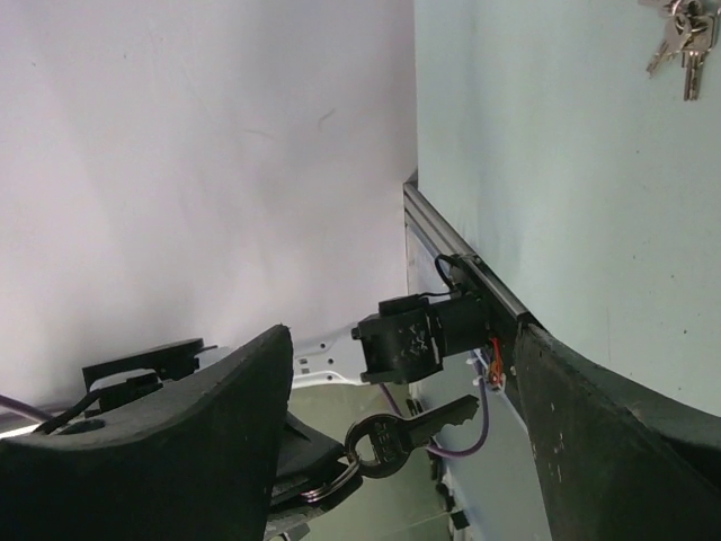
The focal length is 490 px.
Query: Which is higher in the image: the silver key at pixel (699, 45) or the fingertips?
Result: the silver key at pixel (699, 45)
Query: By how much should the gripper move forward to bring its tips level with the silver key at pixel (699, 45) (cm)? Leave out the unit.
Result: 15.8
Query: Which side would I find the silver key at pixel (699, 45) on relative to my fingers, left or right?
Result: right
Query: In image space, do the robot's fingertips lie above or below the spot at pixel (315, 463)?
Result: above
